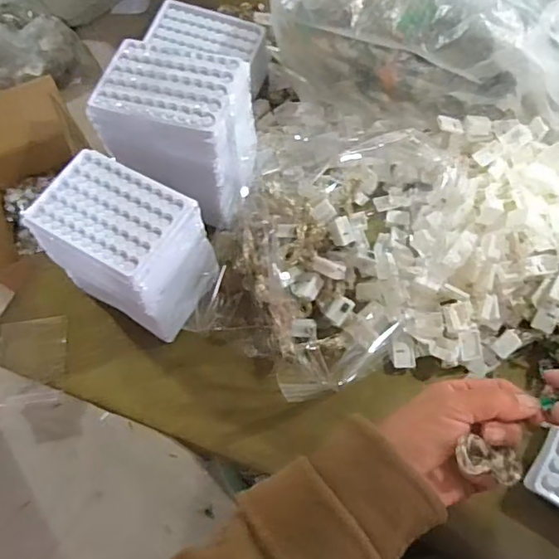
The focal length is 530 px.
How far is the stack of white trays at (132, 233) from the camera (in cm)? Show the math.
Edge pixels: (46, 188), (208, 289)
Actual span ≈ 18.4 cm
Span in pixels = √((208 − 46)² + (289 − 188)²) = 191 px
Distance from the camera = focal length × actual span ÷ span in pixels = 530 × 18.4 ÷ 191 = 51.1 cm
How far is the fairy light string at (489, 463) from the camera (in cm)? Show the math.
Edge pixels: (455, 448), (522, 474)
Actual span ≈ 4.6 cm
Span in pixels = √((522 − 455)² + (474 − 448)²) = 72 px
Distance from the camera = focal length × actual span ÷ span in pixels = 530 × 4.6 ÷ 72 = 33.9 cm
